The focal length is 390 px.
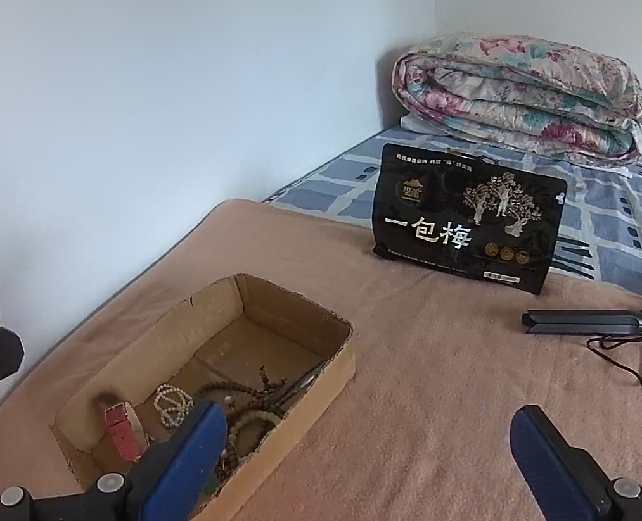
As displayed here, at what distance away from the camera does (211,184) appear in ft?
2.14

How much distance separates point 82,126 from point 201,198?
10.17 inches

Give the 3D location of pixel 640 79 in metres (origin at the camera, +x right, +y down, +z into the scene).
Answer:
(1.126, -0.709, 0.949)

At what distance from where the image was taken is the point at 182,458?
0.272ft

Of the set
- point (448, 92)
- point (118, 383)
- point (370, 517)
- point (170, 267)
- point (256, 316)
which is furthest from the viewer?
point (448, 92)

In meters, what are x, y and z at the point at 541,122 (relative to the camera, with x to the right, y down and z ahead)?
(0.581, -0.390, 0.886)

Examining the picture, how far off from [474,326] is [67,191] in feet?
1.76

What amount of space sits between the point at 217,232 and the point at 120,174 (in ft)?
0.62

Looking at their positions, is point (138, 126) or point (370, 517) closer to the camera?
point (370, 517)

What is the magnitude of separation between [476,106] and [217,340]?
3.010 feet

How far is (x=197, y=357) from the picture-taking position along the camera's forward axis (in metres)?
0.40

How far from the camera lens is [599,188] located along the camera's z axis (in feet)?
2.46

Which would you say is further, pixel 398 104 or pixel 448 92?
pixel 398 104

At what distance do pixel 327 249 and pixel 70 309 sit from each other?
15.16 inches

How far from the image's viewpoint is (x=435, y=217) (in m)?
0.47

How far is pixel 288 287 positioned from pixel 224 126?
332mm

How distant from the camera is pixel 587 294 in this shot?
427 mm

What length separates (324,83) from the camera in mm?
847

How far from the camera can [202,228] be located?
0.63 m

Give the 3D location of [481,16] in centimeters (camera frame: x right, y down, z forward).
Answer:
(57.2, -95.0, 118.2)

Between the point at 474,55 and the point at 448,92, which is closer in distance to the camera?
the point at 474,55

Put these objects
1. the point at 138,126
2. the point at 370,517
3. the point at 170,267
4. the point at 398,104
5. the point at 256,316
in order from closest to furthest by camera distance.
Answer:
1. the point at 370,517
2. the point at 256,316
3. the point at 138,126
4. the point at 170,267
5. the point at 398,104

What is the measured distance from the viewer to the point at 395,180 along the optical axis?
0.49m
